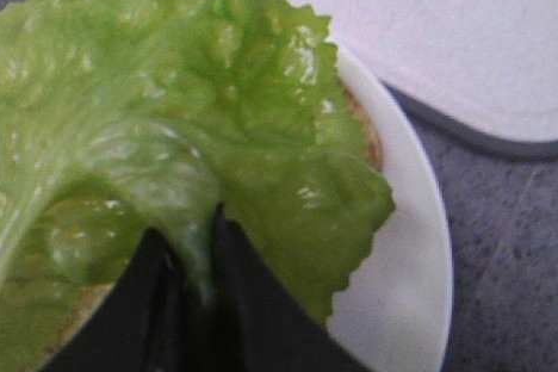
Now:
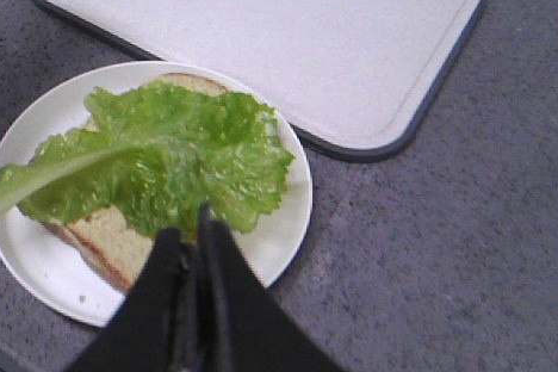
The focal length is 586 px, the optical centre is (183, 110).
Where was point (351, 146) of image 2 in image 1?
[517, 134]
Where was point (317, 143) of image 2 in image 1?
[449, 130]
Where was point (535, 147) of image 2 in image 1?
out of view
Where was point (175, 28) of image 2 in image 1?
out of view
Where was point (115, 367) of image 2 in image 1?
on the gripper
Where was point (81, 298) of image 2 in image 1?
out of view
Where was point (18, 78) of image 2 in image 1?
out of view
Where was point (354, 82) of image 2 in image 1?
out of view
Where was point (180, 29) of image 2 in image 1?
out of view
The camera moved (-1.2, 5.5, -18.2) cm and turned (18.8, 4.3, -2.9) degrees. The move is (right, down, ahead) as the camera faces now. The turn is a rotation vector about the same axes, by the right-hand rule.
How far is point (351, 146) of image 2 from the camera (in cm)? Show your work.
Same point in image 1: (517, 134)
Lens distortion: small
With the camera's turn undone = (517, 134) rotated by (-18.8, -4.3, 2.9) degrees = (476, 348)
Shift in y = 348 - 146 = 202 px
Pixels from centre = 348 - 110 = 238 px
Depth = (focal length × move down - pixels from centre × move ahead) / shift = (586 × 5.5 - 238 × (-18.2)) / 202 = (3223 - (-4331.6)) / 202 = 7554.6 / 202 = 37.4 cm
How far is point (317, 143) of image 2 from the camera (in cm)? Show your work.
Same point in image 1: (449, 130)
Lens distortion: small
With the camera's turn undone = (449, 130) rotated by (-18.8, -4.3, 2.9) degrees = (408, 342)
Shift in y = 342 - 143 = 199 px
Pixels from centre = 342 - 110 = 232 px
Depth = (focal length × move down - pixels from centre × move ahead) / shift = (586 × 5.5 - 232 × (-18.2)) / 199 = (3223 - (-4222.4)) / 199 = 7445.4 / 199 = 37.4 cm
